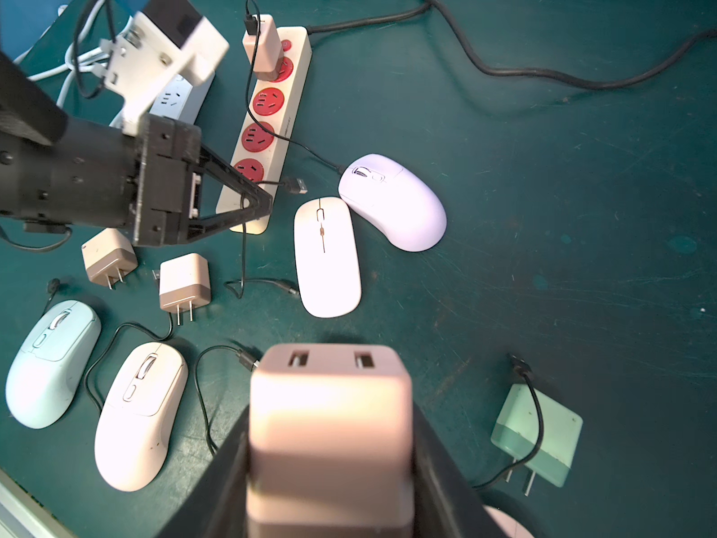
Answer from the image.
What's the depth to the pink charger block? 7.1 cm.
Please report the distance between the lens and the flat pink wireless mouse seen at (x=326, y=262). 28.0 cm.
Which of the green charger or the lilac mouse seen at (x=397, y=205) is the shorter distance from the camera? The green charger.
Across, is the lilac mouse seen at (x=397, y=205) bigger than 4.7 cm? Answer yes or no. Yes.
